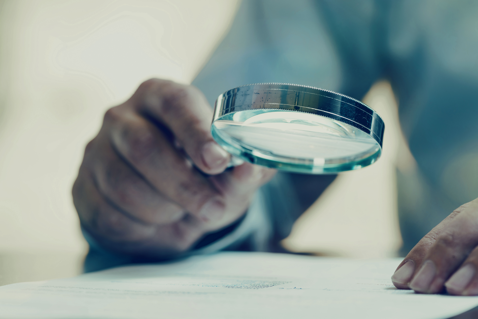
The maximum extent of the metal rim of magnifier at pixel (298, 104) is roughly 7.3 cm.
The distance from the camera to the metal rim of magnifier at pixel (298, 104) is 17.3 cm.
